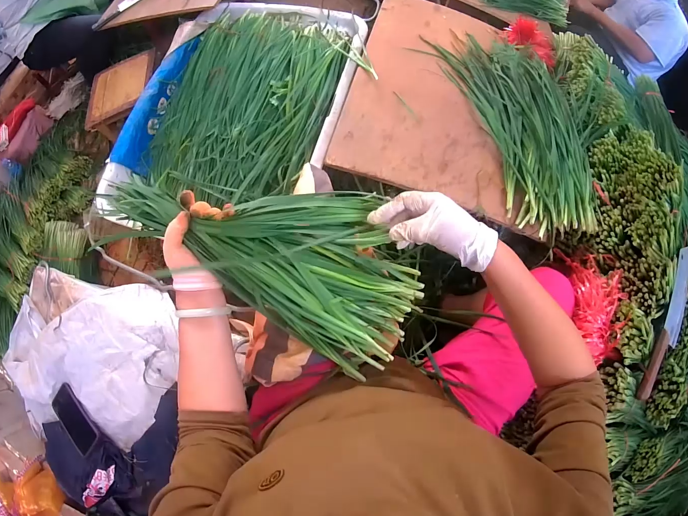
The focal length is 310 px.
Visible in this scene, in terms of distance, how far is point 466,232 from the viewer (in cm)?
30.6

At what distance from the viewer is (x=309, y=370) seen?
1.313ft

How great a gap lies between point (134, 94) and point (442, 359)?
0.99 meters

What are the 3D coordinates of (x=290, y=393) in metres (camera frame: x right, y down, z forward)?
(-0.072, 0.192, 0.404)

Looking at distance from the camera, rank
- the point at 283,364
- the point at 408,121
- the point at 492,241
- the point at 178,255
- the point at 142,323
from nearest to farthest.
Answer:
the point at 492,241
the point at 178,255
the point at 283,364
the point at 142,323
the point at 408,121

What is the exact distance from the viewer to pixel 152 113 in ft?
1.85

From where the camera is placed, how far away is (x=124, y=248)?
80.9 centimetres

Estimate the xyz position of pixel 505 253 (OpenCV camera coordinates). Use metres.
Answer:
(0.173, -0.006, 0.299)

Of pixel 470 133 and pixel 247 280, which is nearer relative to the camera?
pixel 247 280

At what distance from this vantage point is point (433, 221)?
0.33 metres

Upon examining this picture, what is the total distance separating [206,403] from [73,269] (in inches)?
28.50

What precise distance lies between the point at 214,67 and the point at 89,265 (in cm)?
70.9

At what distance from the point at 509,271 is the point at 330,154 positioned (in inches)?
13.50

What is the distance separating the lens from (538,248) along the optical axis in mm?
595

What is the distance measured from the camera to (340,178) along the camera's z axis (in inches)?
31.38

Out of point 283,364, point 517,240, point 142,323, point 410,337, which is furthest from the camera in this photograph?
point 517,240

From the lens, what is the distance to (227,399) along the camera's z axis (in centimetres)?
32.2

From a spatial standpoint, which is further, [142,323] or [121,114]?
[121,114]

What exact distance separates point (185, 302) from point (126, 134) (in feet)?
1.50

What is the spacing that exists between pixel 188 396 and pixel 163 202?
9.70 inches

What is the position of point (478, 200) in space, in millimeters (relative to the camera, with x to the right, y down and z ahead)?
(238, -100, 502)

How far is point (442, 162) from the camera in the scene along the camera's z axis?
509mm

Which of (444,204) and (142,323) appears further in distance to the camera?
(142,323)
